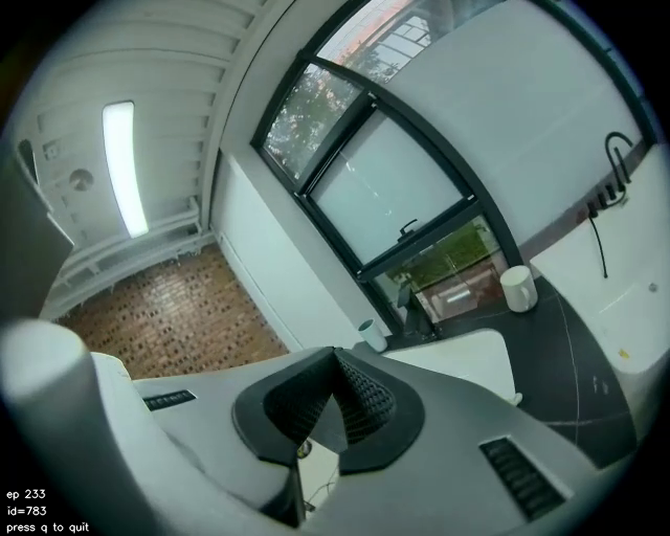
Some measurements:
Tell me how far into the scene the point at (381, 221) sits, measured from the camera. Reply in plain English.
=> The depth of the point at (381, 221) is 4.6 feet.
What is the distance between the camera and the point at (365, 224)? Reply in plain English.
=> Measured from the camera, the point at (365, 224) is 4.9 feet away.
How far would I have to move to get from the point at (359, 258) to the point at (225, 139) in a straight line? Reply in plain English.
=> The 3D distance between the point at (359, 258) and the point at (225, 139) comes to 7.8 feet.
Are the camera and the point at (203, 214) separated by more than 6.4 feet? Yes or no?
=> yes
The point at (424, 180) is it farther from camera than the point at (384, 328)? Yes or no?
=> no
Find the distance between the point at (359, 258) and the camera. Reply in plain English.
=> From where the picture was taken, the point at (359, 258) is about 5.4 feet away.
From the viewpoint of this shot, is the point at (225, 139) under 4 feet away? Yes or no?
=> no
